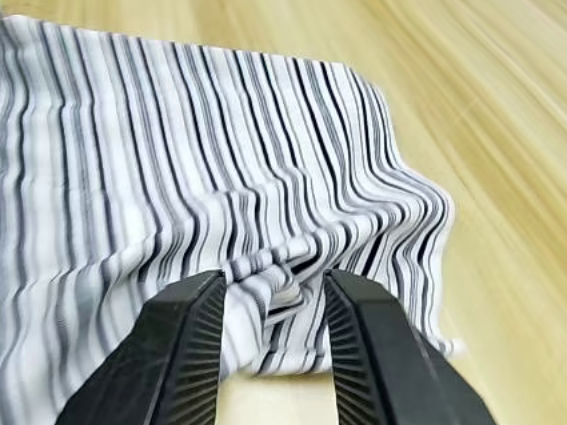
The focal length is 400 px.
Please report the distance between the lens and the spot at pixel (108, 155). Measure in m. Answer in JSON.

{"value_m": 0.214}

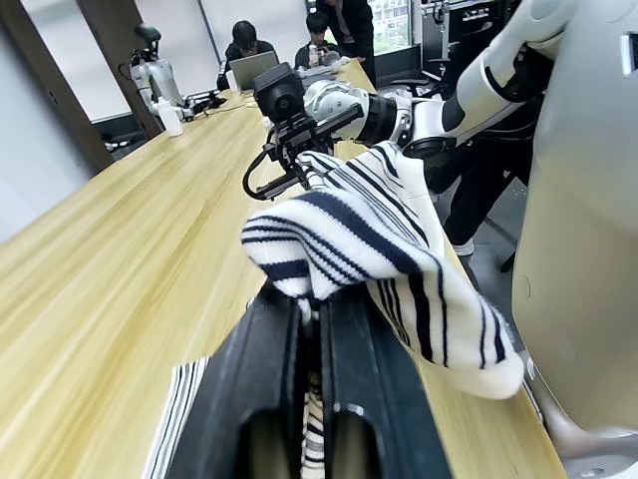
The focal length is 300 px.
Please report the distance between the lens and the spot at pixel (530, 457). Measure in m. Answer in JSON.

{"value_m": 0.262}

